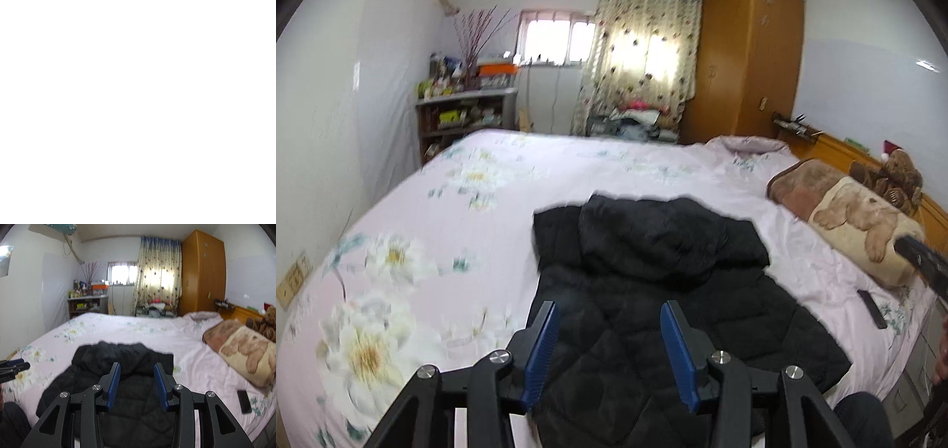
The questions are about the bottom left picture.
The camera is separated from point (74, 320) by one hundred three centimetres.
In the depth comparison of point (56, 368) and point (90, 250), the closer one is point (56, 368).
For point (79, 266) versus point (86, 334), the deeper object is point (79, 266).
Point (186, 260) lies at roughly one hundred forty-eight centimetres from the camera.
A string stretched from point (79, 266) to point (183, 368) would measure two hundred sixty-one centimetres.
Looking through the camera, point (183, 368) is about fifty-three centimetres away.
